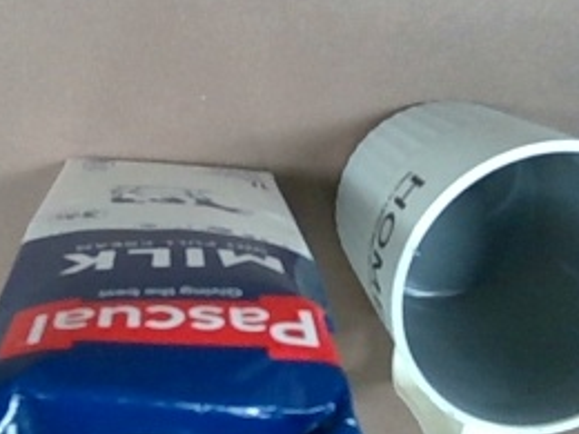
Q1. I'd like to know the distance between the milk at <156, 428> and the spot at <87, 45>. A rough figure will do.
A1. 19 cm

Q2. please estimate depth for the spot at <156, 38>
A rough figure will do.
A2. 29 cm

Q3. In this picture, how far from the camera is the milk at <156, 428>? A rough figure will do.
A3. 13 cm

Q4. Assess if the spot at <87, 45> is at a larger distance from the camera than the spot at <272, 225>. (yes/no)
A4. yes

